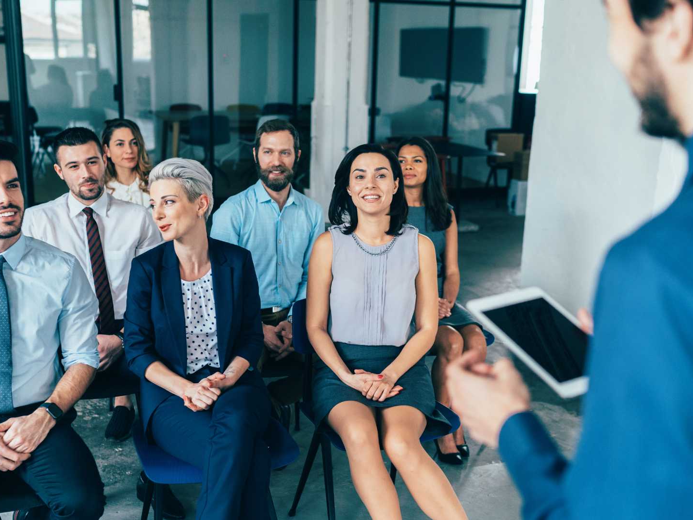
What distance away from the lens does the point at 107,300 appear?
10.9ft

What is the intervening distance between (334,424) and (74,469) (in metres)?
0.89

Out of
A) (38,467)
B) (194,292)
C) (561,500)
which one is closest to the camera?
(561,500)

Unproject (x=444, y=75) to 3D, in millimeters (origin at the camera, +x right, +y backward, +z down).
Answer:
(1344, -10215, -2538)

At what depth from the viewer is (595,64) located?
405 centimetres

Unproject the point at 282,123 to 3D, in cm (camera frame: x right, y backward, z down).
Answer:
(-34, -392, -73)

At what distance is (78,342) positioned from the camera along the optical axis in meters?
2.55

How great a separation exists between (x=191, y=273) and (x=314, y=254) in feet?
1.64

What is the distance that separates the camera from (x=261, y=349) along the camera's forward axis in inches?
111

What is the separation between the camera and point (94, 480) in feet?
7.61

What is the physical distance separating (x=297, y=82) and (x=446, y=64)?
2067 mm

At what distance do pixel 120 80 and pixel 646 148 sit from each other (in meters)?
7.50

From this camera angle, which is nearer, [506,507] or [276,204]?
[506,507]

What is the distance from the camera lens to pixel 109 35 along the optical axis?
936 cm

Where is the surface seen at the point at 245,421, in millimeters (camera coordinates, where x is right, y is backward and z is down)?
(-332, -2423, 531)

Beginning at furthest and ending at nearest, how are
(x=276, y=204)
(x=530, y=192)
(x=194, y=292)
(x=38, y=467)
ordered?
(x=530, y=192) → (x=276, y=204) → (x=194, y=292) → (x=38, y=467)

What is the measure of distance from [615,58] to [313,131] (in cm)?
809

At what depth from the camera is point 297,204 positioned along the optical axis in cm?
371

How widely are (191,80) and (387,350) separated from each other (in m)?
7.51

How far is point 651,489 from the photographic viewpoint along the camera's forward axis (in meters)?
0.72

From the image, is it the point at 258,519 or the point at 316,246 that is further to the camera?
the point at 316,246

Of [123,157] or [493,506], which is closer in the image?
[493,506]

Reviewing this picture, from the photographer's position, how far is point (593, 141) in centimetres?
408
